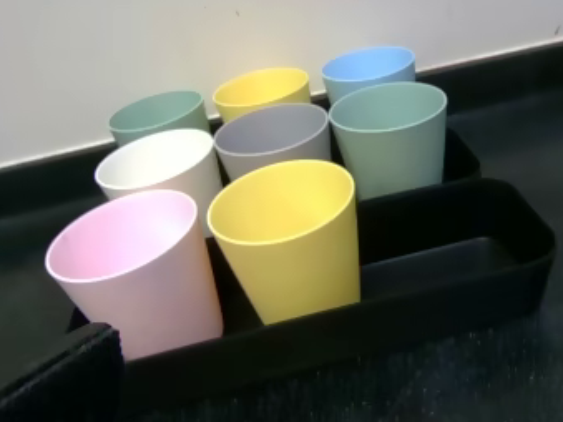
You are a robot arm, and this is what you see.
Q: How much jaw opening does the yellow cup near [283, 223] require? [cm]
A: 6.3 cm
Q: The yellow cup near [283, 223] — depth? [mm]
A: 303 mm
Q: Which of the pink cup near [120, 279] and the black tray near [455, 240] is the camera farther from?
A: The black tray
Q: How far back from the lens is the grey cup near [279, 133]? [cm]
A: 38.1 cm
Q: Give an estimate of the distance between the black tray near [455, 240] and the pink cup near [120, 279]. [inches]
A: 8.0 in
